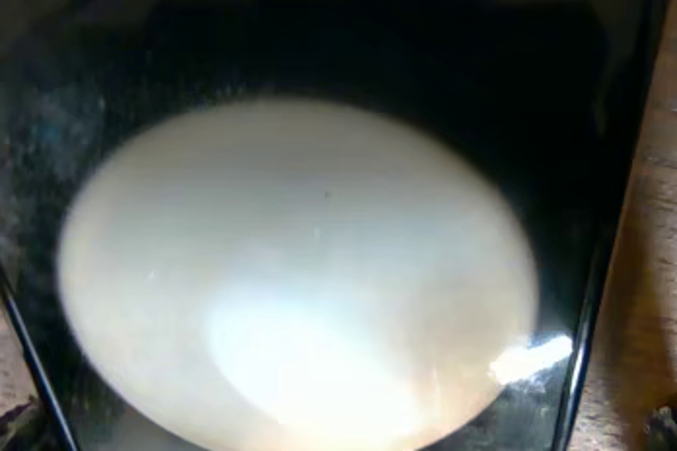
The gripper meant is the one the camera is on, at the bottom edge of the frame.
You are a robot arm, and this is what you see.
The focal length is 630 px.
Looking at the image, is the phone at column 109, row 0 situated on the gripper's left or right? left
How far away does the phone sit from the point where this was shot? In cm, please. around 5.6 centimetres
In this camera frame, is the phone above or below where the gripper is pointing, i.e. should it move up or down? up
